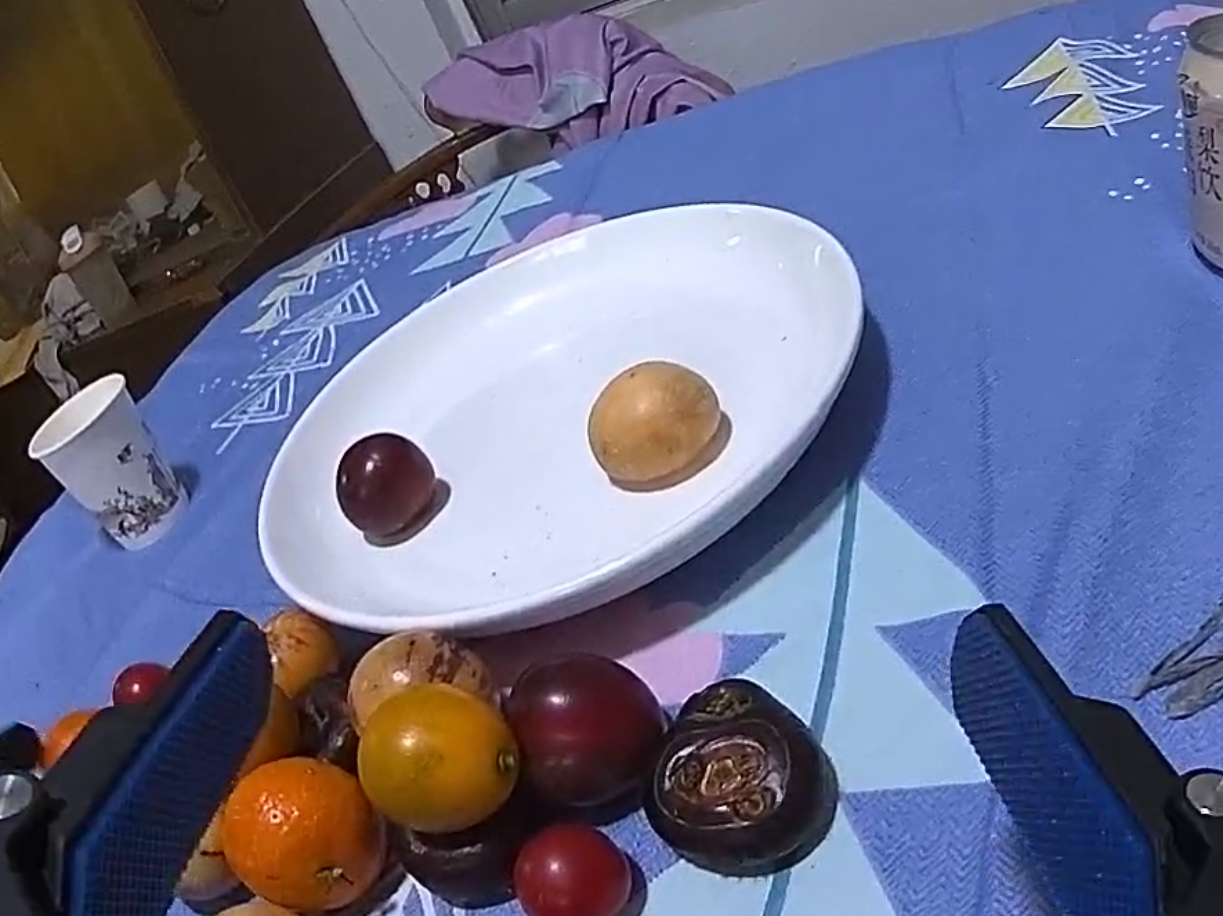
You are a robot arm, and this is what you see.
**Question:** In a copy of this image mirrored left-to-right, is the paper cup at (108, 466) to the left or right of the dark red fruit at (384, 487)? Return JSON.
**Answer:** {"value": "right"}

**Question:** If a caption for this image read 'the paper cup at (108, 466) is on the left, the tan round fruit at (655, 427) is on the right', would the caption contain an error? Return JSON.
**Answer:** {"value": "no"}

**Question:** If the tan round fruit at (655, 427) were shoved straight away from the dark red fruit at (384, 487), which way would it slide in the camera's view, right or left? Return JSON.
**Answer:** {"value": "right"}

